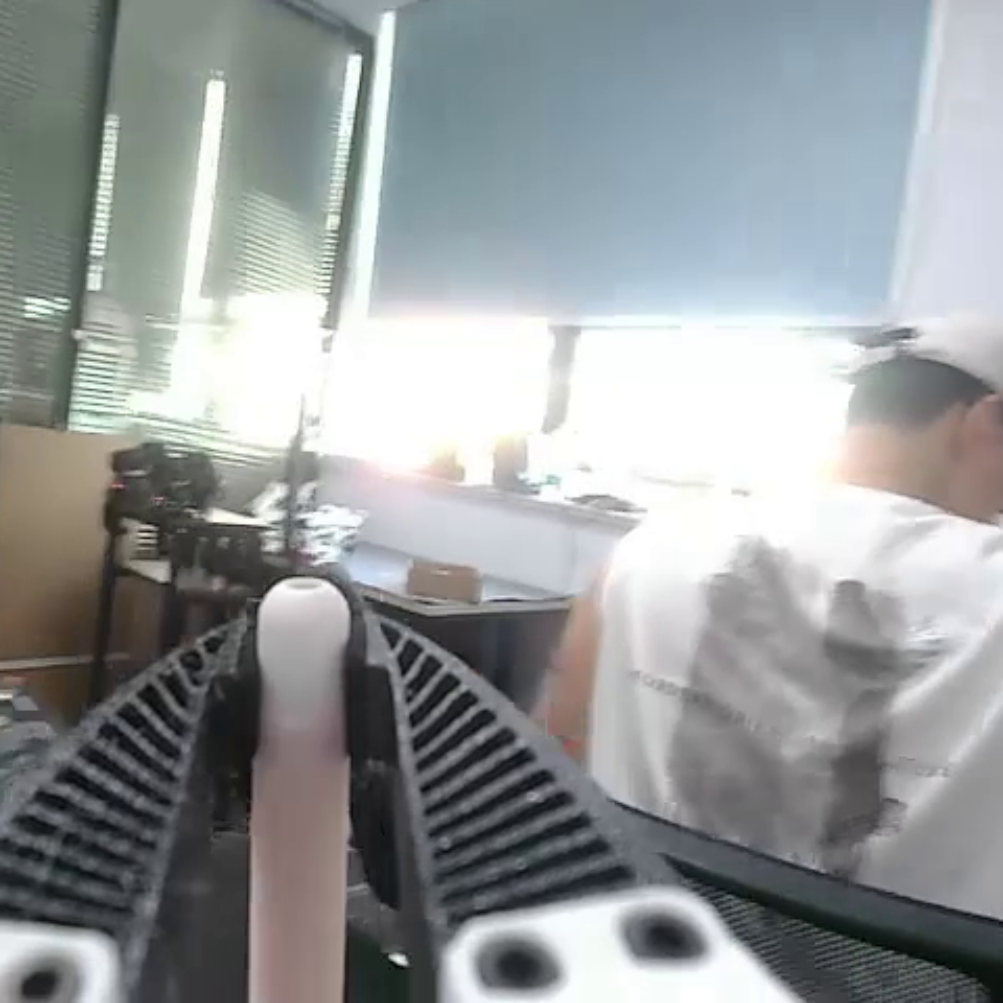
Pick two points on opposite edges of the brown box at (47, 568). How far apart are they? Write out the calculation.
Real size: about 53.4 cm
Endpoints: (36, 657), (66, 431)
Size in pixels = sqrt((66 - 36)^2 + (657 - 431)^2) = 228 px
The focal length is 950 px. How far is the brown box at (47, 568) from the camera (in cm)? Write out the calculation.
Depth = focal length * real size / size in pixels = 950 * 53.4 / 228 = 222.5 cm
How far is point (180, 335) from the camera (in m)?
2.542
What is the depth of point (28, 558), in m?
2.208
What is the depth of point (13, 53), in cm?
226.5
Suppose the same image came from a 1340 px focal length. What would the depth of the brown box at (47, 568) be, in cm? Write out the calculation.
Depth = focal length * real size / size in pixels = 1340 * 53.4 / 228 = 313.8 cm
